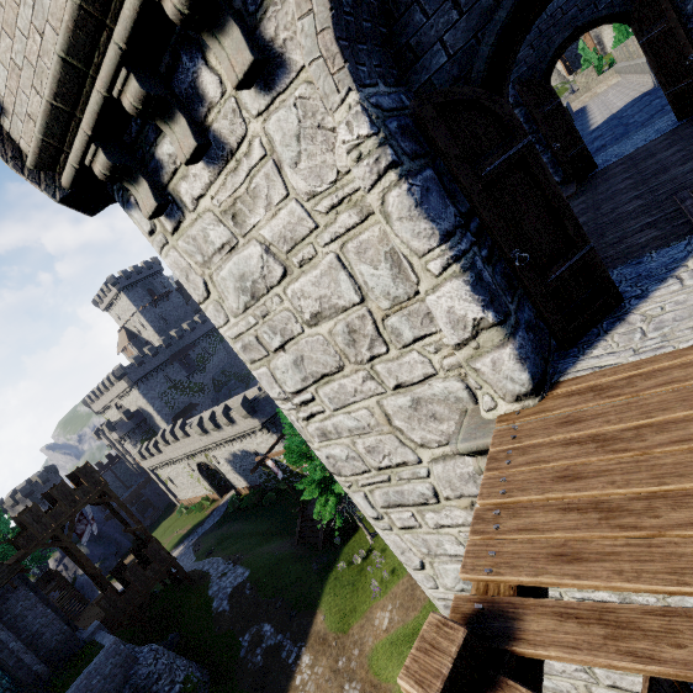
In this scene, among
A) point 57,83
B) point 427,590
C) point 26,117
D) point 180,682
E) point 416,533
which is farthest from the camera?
point 180,682

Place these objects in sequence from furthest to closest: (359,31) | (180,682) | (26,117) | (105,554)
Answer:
(105,554), (180,682), (26,117), (359,31)

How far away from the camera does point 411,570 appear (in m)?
6.22

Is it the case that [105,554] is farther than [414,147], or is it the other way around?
[105,554]

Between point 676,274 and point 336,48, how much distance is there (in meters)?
3.63

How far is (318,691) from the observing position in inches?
841

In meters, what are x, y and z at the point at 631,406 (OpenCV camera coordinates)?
(1.93, 0.40, 2.77)

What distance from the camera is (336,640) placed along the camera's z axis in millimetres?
23140

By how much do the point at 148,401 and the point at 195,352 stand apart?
41.5 ft

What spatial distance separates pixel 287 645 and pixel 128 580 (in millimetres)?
13518

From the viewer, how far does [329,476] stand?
88.5 ft

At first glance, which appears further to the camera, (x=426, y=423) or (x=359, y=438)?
(x=359, y=438)

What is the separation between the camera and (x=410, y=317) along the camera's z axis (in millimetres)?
3806

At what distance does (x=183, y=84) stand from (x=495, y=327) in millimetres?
3602

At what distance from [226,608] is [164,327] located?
60322 mm

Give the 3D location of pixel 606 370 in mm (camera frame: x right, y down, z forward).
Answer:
(2063, 181, 3230)

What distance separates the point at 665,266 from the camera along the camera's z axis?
13.1 ft

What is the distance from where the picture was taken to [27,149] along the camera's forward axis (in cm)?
429

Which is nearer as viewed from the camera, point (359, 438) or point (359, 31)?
point (359, 31)

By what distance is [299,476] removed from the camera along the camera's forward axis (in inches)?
1709

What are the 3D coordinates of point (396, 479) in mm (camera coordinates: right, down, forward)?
(629, 1684, 5164)

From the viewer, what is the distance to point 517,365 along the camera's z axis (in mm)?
3365

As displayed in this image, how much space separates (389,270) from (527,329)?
52.9 inches
